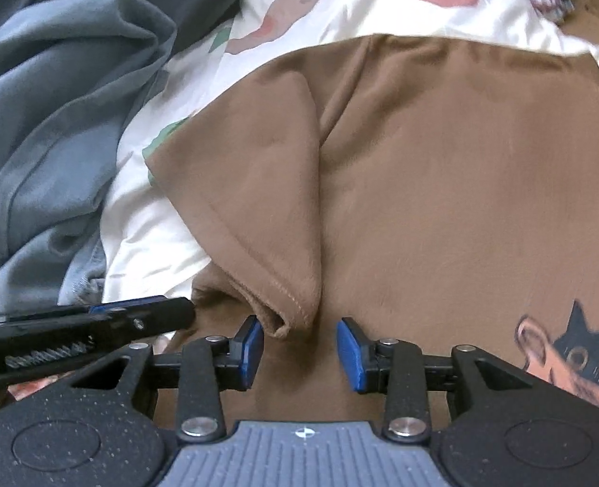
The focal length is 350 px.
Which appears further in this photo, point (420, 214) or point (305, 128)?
point (305, 128)

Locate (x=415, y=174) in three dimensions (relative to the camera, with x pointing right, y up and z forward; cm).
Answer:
(6.8, 4.1, 19.8)

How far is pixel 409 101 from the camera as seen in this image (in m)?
0.223

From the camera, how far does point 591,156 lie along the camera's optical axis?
0.544 ft

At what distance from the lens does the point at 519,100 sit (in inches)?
7.77

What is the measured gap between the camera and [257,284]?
157mm

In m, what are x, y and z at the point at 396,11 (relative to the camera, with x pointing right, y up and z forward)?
(0.088, 0.211, 0.263)

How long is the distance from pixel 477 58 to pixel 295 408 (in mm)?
272

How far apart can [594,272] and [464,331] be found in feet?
0.271

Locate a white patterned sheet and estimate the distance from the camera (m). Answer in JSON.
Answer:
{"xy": [406, 9], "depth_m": 0.260}

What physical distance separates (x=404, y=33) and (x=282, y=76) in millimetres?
118

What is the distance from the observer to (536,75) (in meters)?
0.204

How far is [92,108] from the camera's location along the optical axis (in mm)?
271

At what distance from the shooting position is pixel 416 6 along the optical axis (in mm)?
257

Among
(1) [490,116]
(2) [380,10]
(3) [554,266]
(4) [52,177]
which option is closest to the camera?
(3) [554,266]

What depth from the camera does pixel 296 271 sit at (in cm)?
16.5

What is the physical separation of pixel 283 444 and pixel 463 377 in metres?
0.045

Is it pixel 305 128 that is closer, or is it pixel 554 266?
pixel 554 266

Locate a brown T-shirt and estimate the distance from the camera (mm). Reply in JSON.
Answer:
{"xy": [477, 185], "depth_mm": 182}
